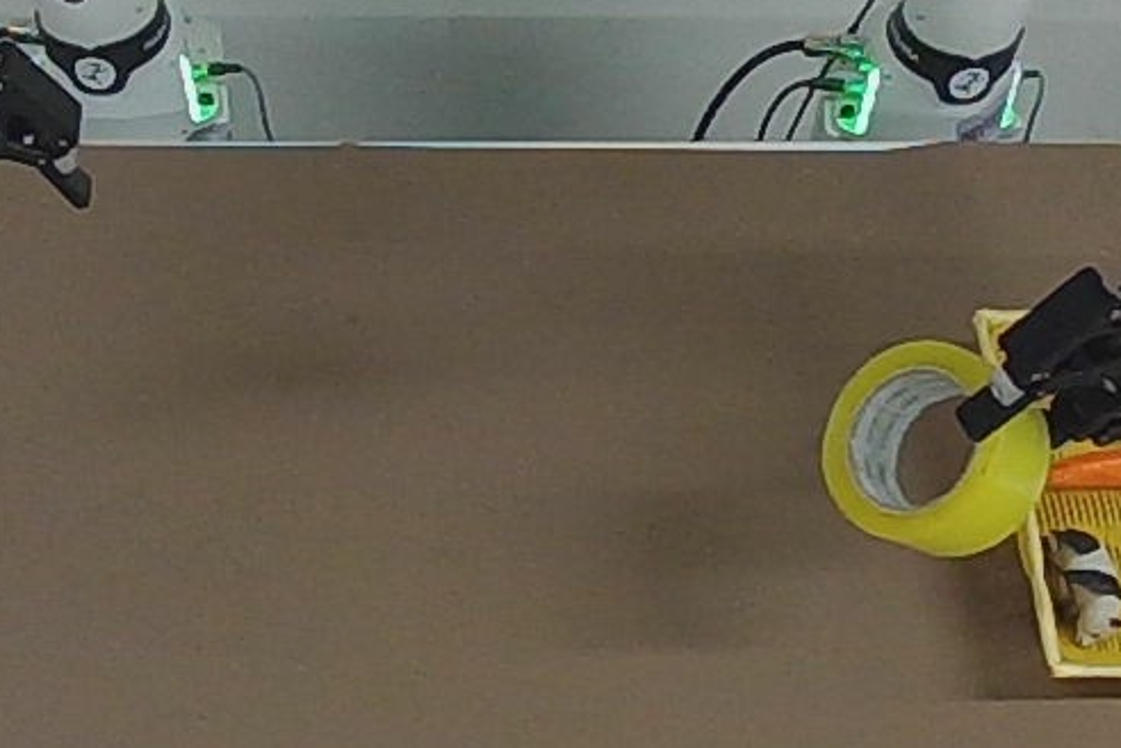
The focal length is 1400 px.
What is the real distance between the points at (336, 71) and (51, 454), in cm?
107.3
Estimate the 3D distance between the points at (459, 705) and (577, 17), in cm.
124.1
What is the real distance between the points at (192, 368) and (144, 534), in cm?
15.3
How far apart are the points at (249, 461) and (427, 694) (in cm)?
23.2
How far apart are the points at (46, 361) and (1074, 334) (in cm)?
76.6
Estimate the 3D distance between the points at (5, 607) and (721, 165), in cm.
69.9
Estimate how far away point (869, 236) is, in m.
1.19
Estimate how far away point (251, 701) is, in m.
0.93
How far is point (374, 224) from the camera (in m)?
1.20
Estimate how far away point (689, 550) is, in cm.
100.7
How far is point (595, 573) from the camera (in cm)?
99.4
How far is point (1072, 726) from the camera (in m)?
0.93
